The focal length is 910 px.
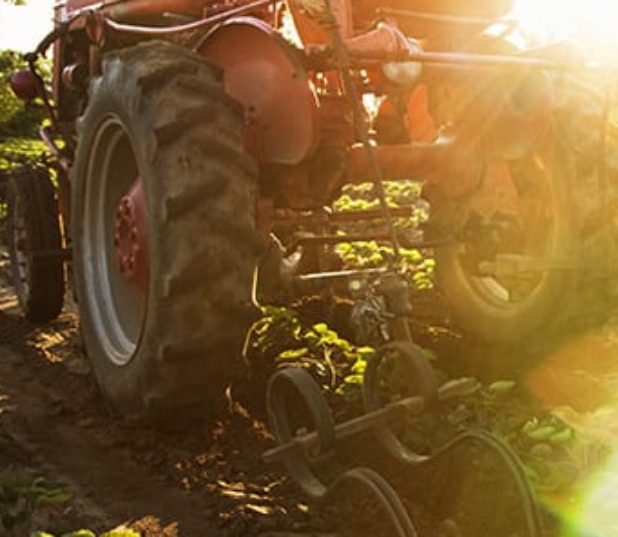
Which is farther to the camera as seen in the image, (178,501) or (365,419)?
(178,501)

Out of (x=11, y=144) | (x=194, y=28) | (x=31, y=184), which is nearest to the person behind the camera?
(x=194, y=28)

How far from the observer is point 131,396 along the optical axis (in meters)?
3.24

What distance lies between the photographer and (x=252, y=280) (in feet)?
9.60

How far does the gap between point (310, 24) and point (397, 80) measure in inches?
40.9

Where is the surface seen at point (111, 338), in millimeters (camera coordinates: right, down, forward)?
(-794, 275, 3916)

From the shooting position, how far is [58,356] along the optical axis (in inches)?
189

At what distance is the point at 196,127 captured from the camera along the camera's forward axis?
295 cm

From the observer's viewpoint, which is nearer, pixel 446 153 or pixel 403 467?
pixel 403 467

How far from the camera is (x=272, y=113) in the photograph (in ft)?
10.5

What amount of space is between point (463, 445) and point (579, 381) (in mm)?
1202

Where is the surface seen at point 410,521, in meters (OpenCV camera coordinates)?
(0.26, 0.64, 2.40)

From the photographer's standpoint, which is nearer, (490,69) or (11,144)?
(490,69)

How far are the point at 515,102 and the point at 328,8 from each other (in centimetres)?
97

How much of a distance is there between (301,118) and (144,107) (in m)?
0.51

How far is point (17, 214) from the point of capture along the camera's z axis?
216 inches

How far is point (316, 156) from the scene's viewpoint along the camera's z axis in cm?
339

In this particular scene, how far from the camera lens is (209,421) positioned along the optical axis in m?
3.52

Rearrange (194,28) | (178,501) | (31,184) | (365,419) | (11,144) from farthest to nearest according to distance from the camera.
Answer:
1. (11,144)
2. (31,184)
3. (194,28)
4. (178,501)
5. (365,419)

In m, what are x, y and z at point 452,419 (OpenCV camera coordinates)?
(0.50, 0.52, 3.19)

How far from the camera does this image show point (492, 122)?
11.4 feet

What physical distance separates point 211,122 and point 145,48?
0.47 m

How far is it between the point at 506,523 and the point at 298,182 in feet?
4.79
